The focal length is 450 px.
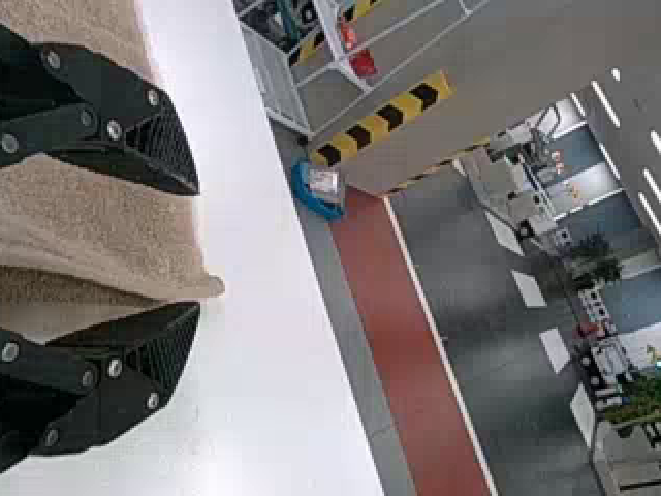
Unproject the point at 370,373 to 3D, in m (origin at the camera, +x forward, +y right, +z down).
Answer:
(2.015, 0.184, 0.562)

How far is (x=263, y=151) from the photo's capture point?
1.420 feet

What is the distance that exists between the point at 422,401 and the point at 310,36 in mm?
2047

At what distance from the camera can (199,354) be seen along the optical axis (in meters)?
0.277

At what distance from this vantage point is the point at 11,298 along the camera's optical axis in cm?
20.7

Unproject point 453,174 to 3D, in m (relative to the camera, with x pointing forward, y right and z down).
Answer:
(5.675, 1.583, -0.943)

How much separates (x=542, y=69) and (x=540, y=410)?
132.09 inches

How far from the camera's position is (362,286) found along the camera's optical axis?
2314 millimetres

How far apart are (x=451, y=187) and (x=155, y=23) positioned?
16.780 feet

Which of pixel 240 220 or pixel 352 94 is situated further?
pixel 352 94

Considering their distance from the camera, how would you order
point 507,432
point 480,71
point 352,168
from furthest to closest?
point 507,432
point 352,168
point 480,71

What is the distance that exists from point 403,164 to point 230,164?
2.322 m

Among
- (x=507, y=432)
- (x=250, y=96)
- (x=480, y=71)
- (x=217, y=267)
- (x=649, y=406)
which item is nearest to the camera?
(x=217, y=267)

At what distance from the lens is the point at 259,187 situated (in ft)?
1.327

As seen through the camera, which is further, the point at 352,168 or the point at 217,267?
the point at 352,168

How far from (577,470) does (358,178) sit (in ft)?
12.940

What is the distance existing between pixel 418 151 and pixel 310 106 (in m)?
0.646

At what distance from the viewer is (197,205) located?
12.94 inches

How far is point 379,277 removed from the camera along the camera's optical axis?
252.4 centimetres

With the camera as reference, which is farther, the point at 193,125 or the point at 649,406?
the point at 649,406

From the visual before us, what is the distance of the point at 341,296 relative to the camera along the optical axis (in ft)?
6.882

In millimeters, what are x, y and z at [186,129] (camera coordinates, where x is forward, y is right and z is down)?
(358, -112, -93)

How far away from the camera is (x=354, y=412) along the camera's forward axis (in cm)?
37.3
